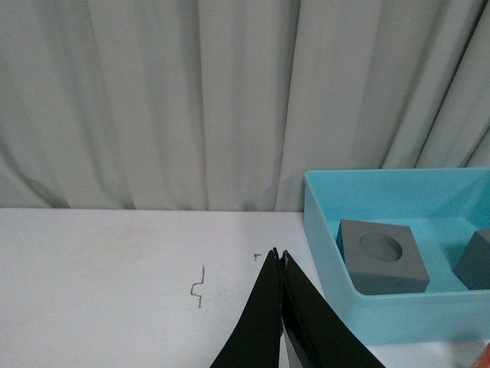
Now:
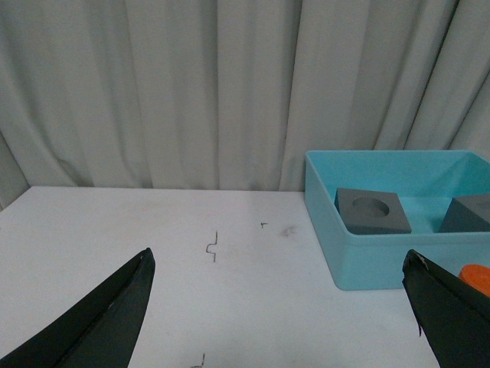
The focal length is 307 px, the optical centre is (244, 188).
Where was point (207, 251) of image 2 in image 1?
[192, 292]
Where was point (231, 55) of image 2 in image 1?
[216, 65]
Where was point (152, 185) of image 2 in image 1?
[134, 206]
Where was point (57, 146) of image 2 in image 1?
[23, 166]
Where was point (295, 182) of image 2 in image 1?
[294, 202]
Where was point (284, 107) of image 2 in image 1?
[280, 122]
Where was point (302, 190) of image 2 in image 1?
[301, 211]
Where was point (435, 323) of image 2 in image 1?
on the gripper
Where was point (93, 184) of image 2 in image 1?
[69, 205]
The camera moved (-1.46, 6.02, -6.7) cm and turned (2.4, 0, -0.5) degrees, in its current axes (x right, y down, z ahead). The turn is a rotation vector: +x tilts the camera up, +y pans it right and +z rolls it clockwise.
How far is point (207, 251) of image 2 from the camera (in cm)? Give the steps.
Same point in image 1: (192, 292)
Lens distortion: small
With the camera's turn undone = (192, 292) rotated by (-2.4, 0, 0.5) degrees = (190, 306)
Shift in y = 306 - 251 = 55 px
Pixels from centre = 306 - 188 = 118 px
Depth = (focal length * move down - pixels from centre * move ahead) / shift = (307 * 6.02 - 118 * (-6.7)) / 55 = (1848.14 - (-790.6)) / 55 = 2638.74 / 55 = 48.0 cm
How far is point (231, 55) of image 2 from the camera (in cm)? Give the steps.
Same point in image 1: (216, 65)
Lens distortion: small
With the camera's turn undone = (216, 65) rotated by (-2.4, 0, 0.5) degrees = (217, 79)
Shift in y = 79 - 55 = 24 px
Pixels from centre = 79 - 188 = -109 px
Depth = (focal length * move down - pixels from centre * move ahead) / shift = (307 * 6.02 - (-109) * (-6.7)) / 24 = (1848.14 - 730.3) / 24 = 1117.84 / 24 = 46.6 cm
